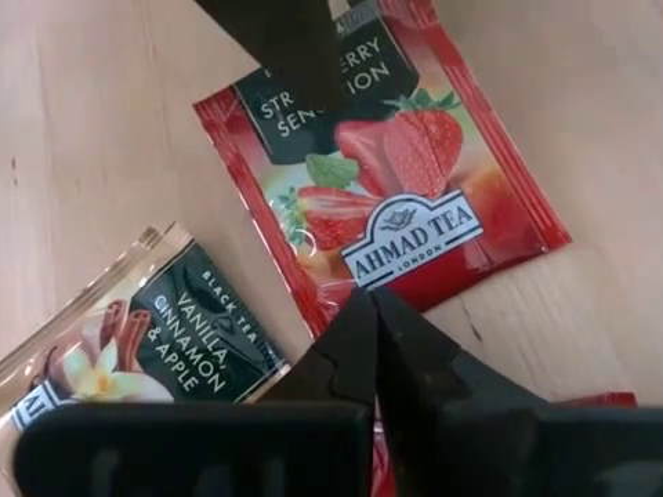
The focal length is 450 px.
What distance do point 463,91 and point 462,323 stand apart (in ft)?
0.174

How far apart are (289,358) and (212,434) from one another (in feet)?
0.219

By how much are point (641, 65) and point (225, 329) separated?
0.110 m

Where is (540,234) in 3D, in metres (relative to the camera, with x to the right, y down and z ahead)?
(0.043, -0.003, 0.093)

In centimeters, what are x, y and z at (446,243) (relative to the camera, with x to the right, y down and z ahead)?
(2.5, -0.1, 9.7)

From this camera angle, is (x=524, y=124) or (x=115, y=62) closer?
(x=524, y=124)

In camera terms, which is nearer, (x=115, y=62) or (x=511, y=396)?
(x=511, y=396)

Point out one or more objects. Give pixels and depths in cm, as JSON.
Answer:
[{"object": "pale vanilla-cinnamon-apple sachet", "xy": [130, 351], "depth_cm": 10.8}]

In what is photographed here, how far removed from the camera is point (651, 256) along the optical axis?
8.9 cm

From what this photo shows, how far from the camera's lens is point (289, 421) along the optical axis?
0.117 feet

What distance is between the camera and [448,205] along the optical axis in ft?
0.323

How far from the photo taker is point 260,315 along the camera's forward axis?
0.339ft

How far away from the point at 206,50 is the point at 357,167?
61mm

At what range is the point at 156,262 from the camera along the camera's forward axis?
0.371 feet

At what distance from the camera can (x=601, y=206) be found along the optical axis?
0.305 feet

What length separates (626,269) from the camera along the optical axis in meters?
0.089

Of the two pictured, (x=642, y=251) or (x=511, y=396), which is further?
(x=642, y=251)

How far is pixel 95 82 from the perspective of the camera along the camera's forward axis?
0.134m
